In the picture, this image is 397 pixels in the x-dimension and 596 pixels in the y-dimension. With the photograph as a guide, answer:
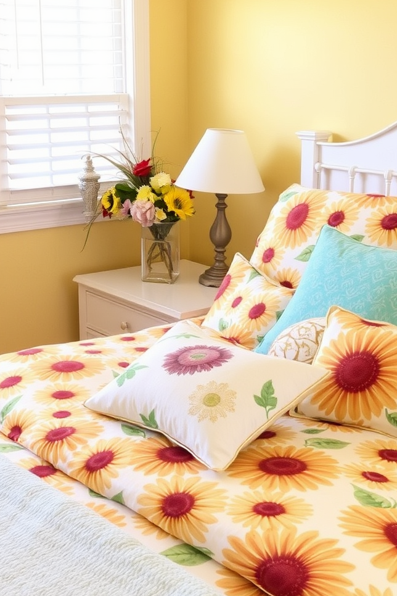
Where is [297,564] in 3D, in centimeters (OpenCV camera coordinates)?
(16, 42, 139)

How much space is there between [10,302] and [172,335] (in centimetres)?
156

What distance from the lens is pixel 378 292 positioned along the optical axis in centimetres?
216

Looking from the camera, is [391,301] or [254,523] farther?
[391,301]

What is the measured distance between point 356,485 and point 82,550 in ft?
1.75

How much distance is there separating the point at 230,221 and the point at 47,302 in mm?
860

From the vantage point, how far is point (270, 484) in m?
1.63

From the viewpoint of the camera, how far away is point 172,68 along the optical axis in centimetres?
379

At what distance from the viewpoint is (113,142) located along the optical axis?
12.1ft

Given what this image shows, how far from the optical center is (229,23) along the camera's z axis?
3550 millimetres

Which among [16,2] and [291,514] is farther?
[16,2]

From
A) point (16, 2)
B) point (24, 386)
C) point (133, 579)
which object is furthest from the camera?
point (16, 2)

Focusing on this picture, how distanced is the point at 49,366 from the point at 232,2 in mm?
1954

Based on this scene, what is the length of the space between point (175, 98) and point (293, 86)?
0.72m

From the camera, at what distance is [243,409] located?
176 centimetres

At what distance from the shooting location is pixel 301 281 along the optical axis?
7.75 ft

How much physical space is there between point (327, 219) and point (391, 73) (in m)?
0.67

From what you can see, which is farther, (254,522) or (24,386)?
(24,386)

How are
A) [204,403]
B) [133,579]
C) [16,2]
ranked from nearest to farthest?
[133,579] → [204,403] → [16,2]

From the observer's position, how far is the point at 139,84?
12.1ft

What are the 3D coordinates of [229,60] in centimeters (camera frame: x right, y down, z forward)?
(13, -100, 358)

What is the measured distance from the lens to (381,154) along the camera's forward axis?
289 centimetres

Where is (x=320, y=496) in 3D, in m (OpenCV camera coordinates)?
(0.22, 0.36, 1.58)
